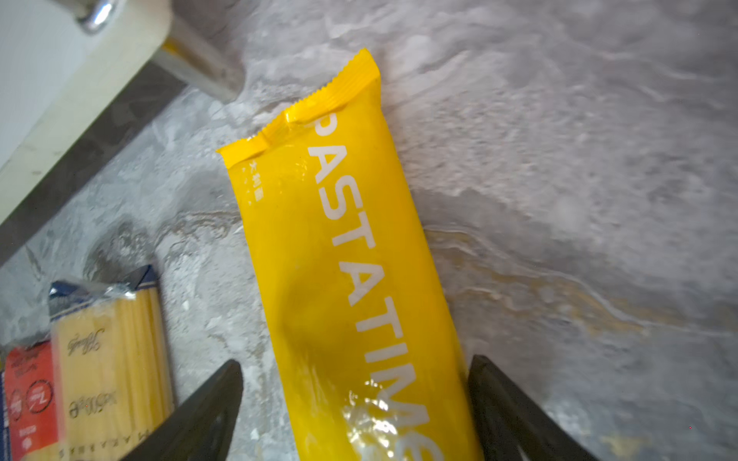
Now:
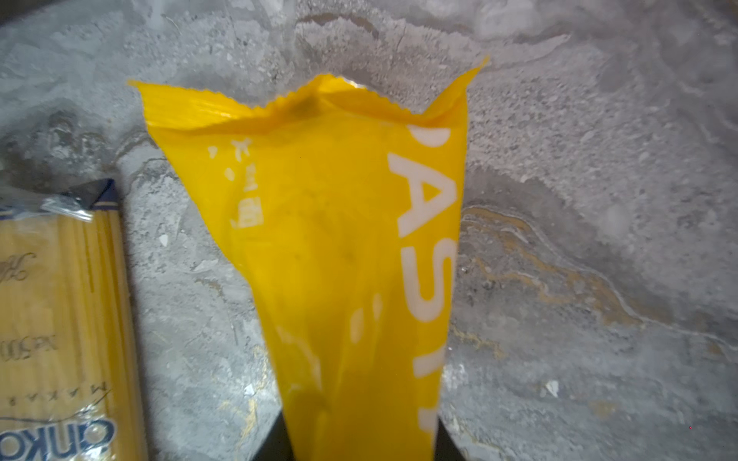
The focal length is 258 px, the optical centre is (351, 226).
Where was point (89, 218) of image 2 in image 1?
[134, 297]
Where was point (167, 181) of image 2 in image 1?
[184, 258]
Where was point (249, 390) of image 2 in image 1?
[254, 435]
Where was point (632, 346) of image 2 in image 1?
[638, 360]
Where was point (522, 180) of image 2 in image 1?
[456, 193]
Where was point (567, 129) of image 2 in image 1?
[488, 134]
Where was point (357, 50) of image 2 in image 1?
hidden
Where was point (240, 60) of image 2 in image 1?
[221, 156]
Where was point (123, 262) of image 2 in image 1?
[161, 328]
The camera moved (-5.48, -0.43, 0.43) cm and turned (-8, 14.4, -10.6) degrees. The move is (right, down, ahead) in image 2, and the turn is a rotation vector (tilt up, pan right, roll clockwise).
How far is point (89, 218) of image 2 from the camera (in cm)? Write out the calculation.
In image 1: (134, 297)
Lens distortion: small
With the camera's turn undone = (134, 297) rotated by (8, -14.4, 10.6) degrees = (-13, 216)
Parallax in x = -13 - 89 = -102 px
Pixels from centre = -13 - 351 = -364 px
Depth = (focal length * move right - pixels from centre * move ahead) / parallax = (258 * (-5.48) - (-364) * 0.43) / (-102) = (-1413.84 - (-156.52)) / (-102) = -1257.32 / (-102) = 12.3 cm
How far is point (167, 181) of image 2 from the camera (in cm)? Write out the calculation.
In image 1: (184, 258)
Lens distortion: small
With the camera's turn undone = (184, 258) rotated by (8, -14.4, 10.6) degrees = (71, 179)
Parallax in x = 71 - 167 = -96 px
Pixels from centre = 71 - 351 = -280 px
Depth = (focal length * move right - pixels from centre * move ahead) / parallax = (258 * (-5.48) - (-280) * 0.43) / (-96) = (-1413.84 - (-120.4)) / (-96) = -1293.44 / (-96) = 13.5 cm
